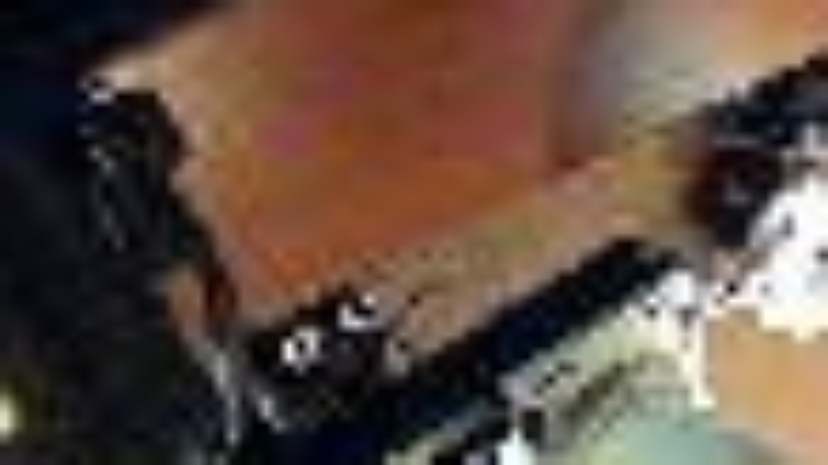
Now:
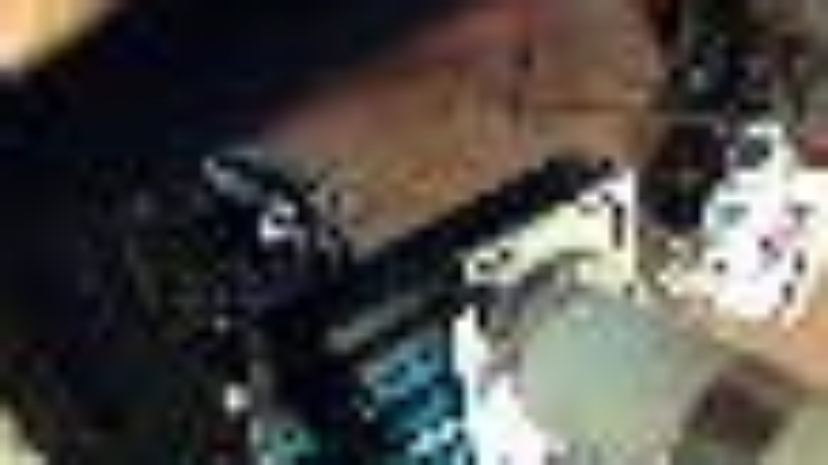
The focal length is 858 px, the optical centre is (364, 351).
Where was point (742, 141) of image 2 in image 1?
[794, 159]
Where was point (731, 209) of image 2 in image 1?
[779, 226]
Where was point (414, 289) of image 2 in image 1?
[458, 416]
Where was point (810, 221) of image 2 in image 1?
out of view
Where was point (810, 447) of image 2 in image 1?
out of view
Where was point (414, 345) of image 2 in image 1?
out of view
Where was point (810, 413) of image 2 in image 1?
out of view
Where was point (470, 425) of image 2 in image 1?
out of view
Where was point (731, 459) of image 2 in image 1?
out of view
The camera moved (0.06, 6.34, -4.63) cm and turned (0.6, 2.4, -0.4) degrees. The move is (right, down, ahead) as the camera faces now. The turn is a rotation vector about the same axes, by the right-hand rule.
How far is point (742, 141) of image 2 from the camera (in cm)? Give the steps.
Match in image 1: (794, 159)
Lens distortion: too large to triangulate
Estimated depth ~ 144.0 cm
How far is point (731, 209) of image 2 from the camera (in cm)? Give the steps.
Match in image 1: (779, 226)
Lens distortion: too large to triangulate
Estimated depth ~ 148.0 cm
